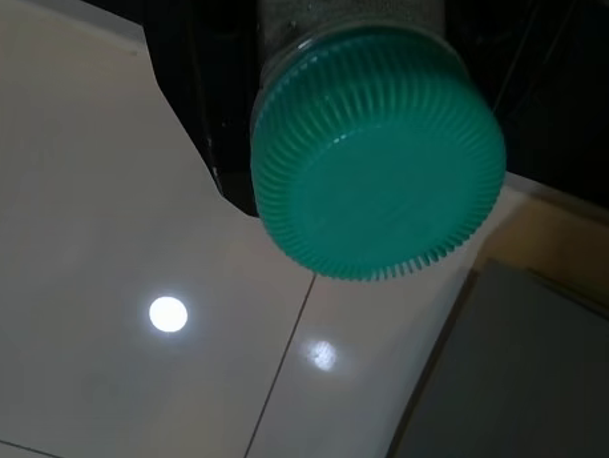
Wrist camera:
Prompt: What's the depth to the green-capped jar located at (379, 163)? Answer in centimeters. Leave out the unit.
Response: 6.5

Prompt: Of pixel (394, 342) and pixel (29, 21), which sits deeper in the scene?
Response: pixel (394, 342)

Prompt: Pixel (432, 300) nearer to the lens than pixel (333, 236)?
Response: no

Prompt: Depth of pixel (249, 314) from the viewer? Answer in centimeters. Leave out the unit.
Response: 71.5

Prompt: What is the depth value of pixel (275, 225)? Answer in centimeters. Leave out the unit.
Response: 7.1

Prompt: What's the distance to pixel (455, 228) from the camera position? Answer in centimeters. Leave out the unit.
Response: 7.3

